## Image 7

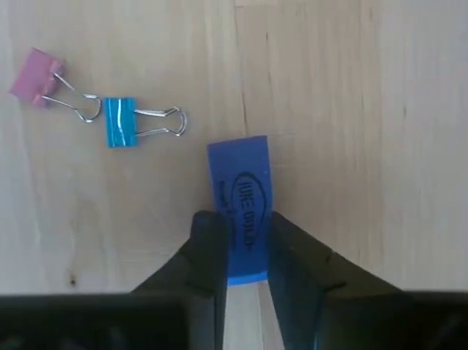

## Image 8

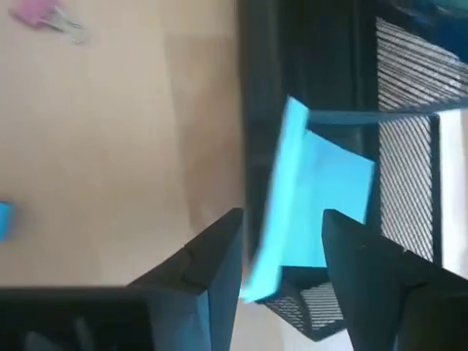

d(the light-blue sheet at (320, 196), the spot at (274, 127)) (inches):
2.6
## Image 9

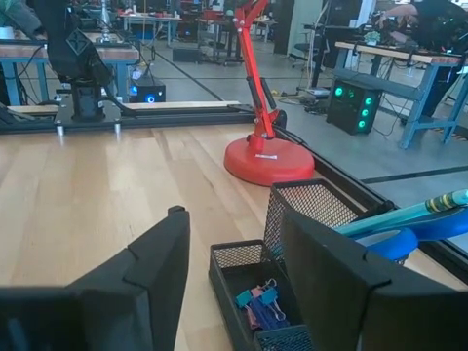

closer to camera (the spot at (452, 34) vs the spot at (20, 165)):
spot at (20, 165)
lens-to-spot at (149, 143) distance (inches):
23.3
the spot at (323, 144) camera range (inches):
118.5
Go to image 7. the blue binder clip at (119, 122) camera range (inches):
3.1
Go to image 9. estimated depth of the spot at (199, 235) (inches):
14.5
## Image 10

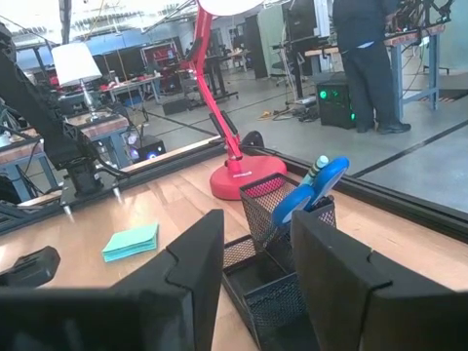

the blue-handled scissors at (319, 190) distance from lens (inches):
9.5
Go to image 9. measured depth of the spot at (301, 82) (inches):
181.9
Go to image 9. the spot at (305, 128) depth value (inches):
134.0
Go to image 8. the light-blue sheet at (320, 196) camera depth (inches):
7.8
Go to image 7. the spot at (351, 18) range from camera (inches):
3.2
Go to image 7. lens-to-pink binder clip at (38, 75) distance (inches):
3.0
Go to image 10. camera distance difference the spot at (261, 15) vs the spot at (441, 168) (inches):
87.4
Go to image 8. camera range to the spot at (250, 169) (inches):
7.1
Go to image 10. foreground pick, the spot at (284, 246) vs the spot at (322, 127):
spot at (284, 246)
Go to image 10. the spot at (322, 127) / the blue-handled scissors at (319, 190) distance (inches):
139.5
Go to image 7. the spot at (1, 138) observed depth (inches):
3.1
